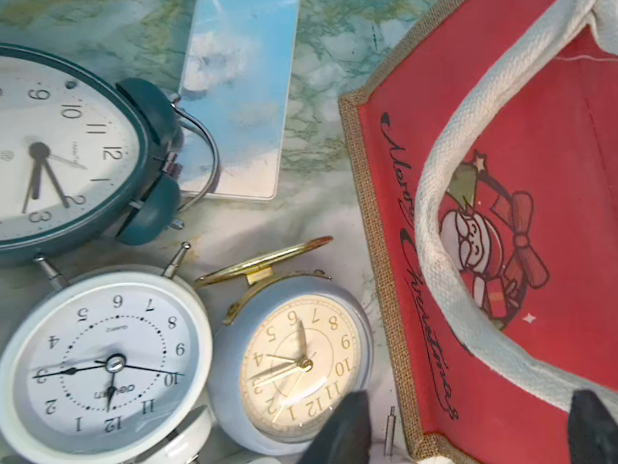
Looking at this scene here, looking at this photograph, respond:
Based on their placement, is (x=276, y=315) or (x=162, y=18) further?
(x=162, y=18)

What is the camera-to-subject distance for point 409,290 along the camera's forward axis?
32.6cm

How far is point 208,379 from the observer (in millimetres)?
267

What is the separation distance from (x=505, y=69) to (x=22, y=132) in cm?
21.5

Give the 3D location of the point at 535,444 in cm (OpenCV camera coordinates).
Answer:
(11.0, 9.8, 21.2)

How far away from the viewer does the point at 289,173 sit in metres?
0.33

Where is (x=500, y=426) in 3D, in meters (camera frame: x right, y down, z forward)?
(0.104, 0.100, 0.240)

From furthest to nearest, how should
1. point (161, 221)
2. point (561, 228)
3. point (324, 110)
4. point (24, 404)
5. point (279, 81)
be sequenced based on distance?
point (324, 110), point (279, 81), point (161, 221), point (24, 404), point (561, 228)

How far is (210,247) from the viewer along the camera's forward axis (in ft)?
1.03

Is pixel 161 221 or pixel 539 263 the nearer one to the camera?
pixel 539 263

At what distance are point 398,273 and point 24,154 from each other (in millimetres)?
214

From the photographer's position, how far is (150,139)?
0.26m

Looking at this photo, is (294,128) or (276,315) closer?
(276,315)

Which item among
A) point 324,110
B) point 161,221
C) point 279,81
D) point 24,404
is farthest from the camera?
point 324,110

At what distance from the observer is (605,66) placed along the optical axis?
13.1cm

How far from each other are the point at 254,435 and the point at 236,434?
1.1 centimetres

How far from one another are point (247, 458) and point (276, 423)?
0.03 meters

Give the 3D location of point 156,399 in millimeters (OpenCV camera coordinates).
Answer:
(-63, 70, 253)

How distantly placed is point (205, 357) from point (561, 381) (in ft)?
0.55

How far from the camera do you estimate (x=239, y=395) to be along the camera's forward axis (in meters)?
0.26

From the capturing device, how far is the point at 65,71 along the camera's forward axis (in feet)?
0.82

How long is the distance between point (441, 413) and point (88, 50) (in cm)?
30.3

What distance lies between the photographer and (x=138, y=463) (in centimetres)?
25.6
